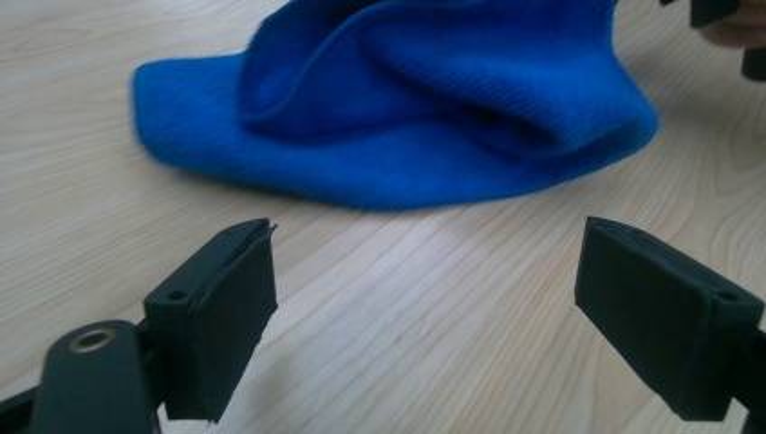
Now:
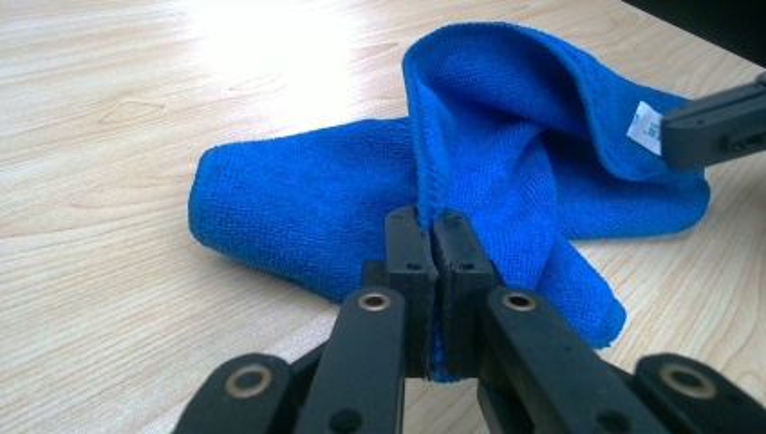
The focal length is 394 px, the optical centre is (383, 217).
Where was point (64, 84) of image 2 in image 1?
out of view
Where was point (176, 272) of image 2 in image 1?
[116, 190]
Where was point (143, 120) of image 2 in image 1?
[68, 46]
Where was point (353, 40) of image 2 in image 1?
out of view
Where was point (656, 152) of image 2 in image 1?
moved
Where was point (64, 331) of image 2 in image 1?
out of view
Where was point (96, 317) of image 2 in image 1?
[33, 235]
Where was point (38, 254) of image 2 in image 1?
out of view
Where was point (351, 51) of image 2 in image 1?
out of view
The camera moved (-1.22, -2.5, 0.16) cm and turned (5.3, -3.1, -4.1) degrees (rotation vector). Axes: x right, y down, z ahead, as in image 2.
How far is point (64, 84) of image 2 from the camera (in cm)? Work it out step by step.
In image 1: out of view, so can't triangulate
Estimated depth ≈ 21.4 cm
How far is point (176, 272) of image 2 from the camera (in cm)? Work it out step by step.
In image 1: (116, 190)
Lens distortion: small
With the camera's turn undone = (116, 190) rotated by (-5.3, 3.1, 4.1) degrees = (148, 209)
Disparity in y = 209 - 272 = -63 px
Pixels from centre = 209 - 217 = -8 px
Depth = (focal length * move down - pixels from centre * move ahead) / disparity = (394 * (-2.5) - (-8) * 0.16) / (-63) = (-985 - (-1.28)) / (-63) = -983.72 / (-63) = 15.6 cm
